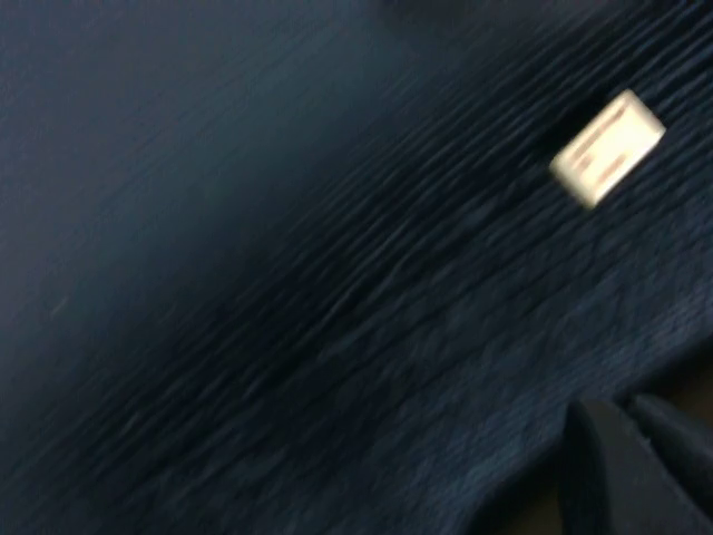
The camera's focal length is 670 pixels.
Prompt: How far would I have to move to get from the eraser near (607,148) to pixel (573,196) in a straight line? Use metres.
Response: 0.020

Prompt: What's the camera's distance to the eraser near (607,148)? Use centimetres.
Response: 23.6

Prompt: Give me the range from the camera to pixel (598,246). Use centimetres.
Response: 23.9

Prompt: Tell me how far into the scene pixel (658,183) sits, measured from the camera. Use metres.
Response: 0.239

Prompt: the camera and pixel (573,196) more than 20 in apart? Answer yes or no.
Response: no

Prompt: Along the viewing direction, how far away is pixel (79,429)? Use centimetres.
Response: 24.8

